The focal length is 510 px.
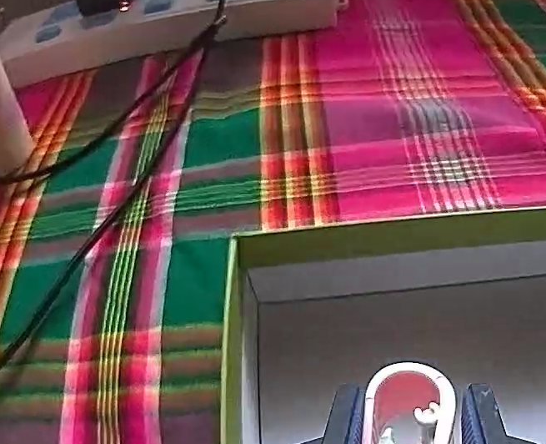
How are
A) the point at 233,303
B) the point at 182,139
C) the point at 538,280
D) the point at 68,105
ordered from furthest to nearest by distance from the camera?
the point at 68,105, the point at 182,139, the point at 538,280, the point at 233,303

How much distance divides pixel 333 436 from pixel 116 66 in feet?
0.930

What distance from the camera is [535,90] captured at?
9.33 inches

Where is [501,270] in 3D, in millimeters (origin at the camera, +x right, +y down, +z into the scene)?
(74, 16, 155)

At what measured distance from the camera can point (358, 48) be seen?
280 mm

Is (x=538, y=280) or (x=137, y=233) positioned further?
(x=137, y=233)

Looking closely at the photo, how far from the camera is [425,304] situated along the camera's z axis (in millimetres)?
159

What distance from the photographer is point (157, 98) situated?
0.896 feet

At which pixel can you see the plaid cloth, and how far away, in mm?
(413, 103), 235 mm

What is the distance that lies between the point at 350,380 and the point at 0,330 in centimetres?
14.1

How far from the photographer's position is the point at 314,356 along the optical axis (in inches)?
6.10

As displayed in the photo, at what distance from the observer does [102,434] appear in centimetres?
15.1

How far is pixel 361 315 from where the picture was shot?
161mm

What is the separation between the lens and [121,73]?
0.301 meters

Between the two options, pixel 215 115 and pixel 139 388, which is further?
pixel 215 115

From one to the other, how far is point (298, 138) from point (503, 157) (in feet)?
0.295

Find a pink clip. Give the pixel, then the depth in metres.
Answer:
(411, 437), 0.108 metres

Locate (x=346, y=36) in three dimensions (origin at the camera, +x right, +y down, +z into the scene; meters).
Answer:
(0.039, -0.111, 0.291)

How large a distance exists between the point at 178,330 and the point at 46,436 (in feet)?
0.201
